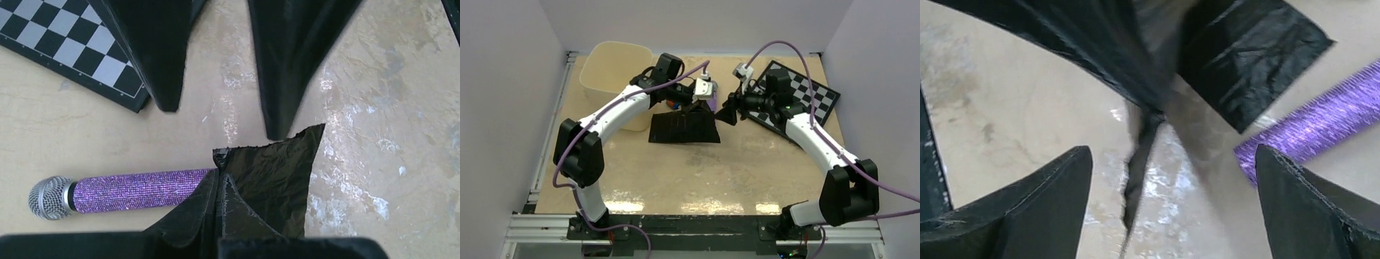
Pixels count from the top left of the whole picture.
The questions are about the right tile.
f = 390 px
- the bag at (1246,42) z distance from camera (cm): 36.6
- TCP lateral offset to the bag at (1246,42) (cm; positive means right): 6.8
